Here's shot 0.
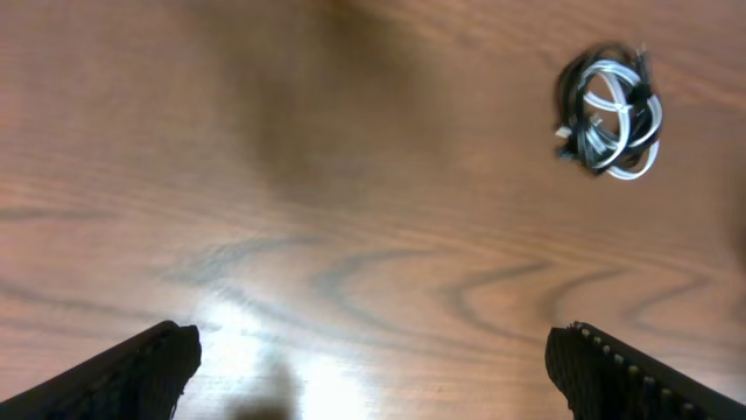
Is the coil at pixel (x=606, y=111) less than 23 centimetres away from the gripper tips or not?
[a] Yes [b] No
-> b
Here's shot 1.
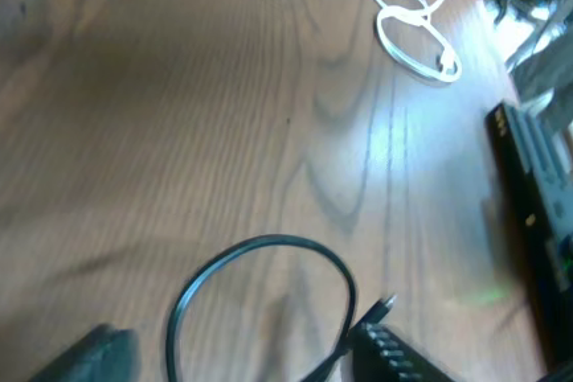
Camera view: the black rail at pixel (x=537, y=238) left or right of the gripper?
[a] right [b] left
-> a
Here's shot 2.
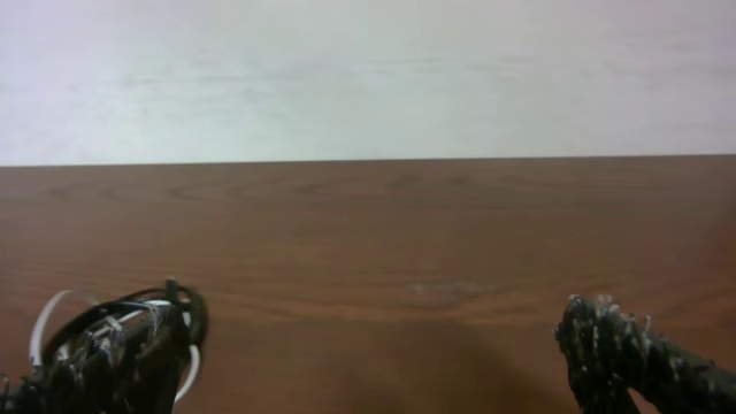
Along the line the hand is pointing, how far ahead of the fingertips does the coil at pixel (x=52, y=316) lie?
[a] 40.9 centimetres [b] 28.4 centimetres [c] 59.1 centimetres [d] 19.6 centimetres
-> d
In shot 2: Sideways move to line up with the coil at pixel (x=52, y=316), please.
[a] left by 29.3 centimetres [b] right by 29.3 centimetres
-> a
